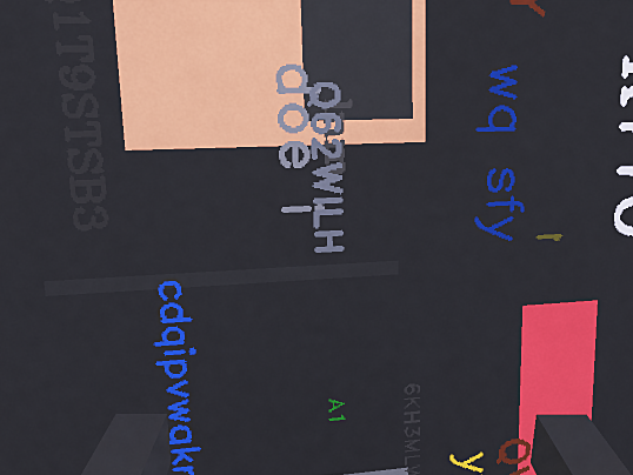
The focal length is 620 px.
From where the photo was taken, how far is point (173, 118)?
5.22 inches

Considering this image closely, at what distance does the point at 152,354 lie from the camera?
13.9 centimetres

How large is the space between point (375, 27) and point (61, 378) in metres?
0.103

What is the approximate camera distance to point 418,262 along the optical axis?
14.5 cm

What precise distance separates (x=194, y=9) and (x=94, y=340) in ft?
0.241

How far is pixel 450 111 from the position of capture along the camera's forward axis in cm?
14.1

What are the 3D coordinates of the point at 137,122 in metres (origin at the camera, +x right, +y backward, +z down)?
(-0.037, -0.132, -0.024)

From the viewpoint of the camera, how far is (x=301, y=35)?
5.26 inches

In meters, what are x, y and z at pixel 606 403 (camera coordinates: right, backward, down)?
(0.075, -0.158, 0.043)

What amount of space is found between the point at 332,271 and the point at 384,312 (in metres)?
0.016

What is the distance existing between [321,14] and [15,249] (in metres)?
0.081

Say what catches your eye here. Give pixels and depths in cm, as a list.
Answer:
- book [301,247]: 14.1 cm

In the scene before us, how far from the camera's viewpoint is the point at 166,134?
13.3 cm

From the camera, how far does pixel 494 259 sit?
0.484ft

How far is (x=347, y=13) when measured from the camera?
0.441 ft
